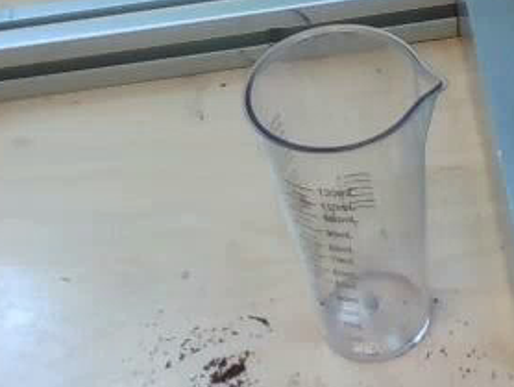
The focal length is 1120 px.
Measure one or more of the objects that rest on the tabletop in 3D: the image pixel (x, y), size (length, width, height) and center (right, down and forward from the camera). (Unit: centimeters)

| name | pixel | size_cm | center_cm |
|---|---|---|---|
| clear plastic measuring cup | [342, 113] | [5.1, 4.8, 11.4] | [3.4, 0.8, 35.5] |

